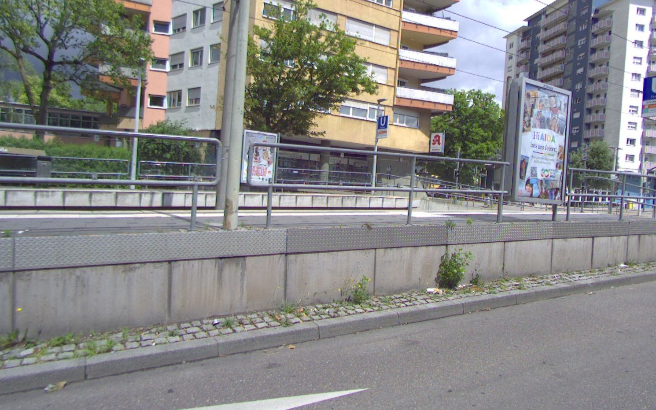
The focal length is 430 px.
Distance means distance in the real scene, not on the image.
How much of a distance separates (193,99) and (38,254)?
3091cm

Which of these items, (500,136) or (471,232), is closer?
(471,232)

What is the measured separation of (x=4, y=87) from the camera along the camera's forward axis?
3237cm

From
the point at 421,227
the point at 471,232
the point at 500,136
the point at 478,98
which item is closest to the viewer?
the point at 421,227

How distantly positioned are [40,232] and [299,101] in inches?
828

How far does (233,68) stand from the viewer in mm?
4367

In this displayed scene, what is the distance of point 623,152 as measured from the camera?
248ft

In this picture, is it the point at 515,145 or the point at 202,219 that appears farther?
the point at 515,145

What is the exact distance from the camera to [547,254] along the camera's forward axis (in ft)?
23.5

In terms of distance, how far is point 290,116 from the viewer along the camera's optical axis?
23.8 metres

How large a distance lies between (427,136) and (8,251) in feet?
108

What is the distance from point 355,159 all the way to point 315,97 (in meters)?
12.4

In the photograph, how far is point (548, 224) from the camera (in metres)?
7.07

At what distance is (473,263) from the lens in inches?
244

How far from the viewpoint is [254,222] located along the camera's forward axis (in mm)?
5228

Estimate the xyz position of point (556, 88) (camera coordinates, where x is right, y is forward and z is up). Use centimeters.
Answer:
(378, 704, 185)

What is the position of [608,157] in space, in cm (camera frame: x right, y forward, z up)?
(4034, 6140, 659)

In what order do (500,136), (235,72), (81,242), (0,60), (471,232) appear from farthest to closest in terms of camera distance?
(0,60) → (500,136) → (471,232) → (235,72) → (81,242)

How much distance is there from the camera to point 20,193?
35.5 ft

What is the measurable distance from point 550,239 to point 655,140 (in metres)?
90.0

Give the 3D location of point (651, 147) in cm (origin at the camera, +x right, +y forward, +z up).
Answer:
(5722, 7540, 980)

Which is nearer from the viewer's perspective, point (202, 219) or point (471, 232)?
point (202, 219)

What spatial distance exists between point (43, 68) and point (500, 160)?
88.9 ft
